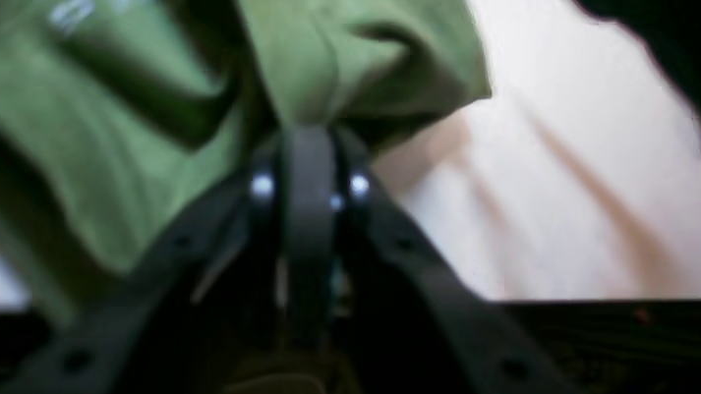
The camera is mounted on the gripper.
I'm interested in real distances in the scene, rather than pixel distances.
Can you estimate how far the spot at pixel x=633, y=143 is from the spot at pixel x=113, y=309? Just about 35.5 centimeters.
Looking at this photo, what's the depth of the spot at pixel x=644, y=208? 35.3 centimeters or so.
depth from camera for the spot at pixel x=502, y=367 6.6 centimeters.
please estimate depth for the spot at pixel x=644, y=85 Depth: 36.7 centimeters.
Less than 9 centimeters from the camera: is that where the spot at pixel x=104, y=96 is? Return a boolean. False
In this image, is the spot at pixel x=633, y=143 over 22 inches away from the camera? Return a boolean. False
